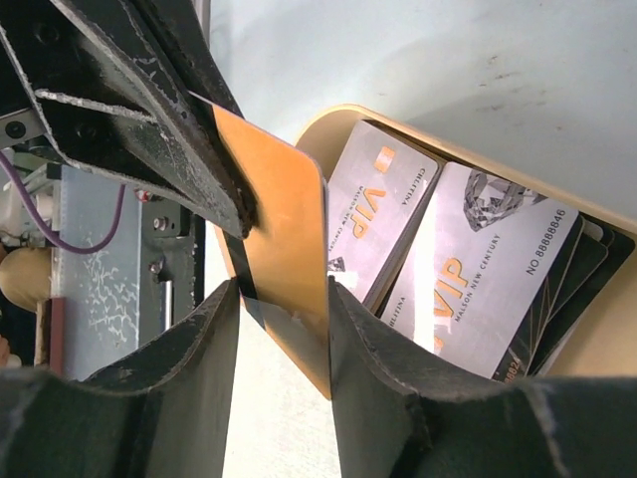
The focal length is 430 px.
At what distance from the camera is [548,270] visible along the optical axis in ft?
0.512

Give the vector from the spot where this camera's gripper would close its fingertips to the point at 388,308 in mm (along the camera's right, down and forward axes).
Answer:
(45, 15, 54)

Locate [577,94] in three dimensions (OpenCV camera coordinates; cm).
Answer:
(10.0, -5.6, 17.2)

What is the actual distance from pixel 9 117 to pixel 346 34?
0.631 feet

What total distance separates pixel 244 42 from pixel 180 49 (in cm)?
26.1

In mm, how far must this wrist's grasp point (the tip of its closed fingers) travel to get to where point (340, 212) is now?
82

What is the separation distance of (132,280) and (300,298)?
0.409m

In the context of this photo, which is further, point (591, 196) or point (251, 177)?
point (591, 196)

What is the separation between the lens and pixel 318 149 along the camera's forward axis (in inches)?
8.85

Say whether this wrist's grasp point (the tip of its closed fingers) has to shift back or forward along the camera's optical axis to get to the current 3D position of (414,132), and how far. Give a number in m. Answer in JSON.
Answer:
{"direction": "forward", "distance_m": 0.024}

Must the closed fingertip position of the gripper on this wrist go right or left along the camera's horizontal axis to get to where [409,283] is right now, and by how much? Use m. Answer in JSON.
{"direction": "right", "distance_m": 0.053}

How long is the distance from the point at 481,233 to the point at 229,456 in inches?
10.87

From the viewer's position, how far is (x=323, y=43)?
0.897 feet

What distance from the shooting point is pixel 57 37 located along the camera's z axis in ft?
0.388

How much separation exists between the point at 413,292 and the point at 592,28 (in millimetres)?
123

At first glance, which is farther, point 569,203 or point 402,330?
point 402,330

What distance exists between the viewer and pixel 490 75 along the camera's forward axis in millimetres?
197

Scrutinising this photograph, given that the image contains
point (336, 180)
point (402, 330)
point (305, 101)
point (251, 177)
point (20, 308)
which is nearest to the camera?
point (251, 177)

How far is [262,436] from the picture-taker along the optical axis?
30.7cm

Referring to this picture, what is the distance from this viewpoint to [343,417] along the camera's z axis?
10.6 centimetres

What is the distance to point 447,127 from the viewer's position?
0.211 m

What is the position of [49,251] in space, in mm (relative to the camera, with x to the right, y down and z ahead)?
(-541, 25, 819)

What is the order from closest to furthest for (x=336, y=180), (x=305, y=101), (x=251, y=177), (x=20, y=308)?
(x=251, y=177)
(x=336, y=180)
(x=305, y=101)
(x=20, y=308)

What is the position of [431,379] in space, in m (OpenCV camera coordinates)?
(0.018, 0.023, 0.071)

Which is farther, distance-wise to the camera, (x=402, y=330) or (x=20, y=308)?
(x=20, y=308)

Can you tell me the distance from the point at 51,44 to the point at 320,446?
249mm

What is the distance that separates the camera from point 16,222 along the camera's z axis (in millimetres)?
908
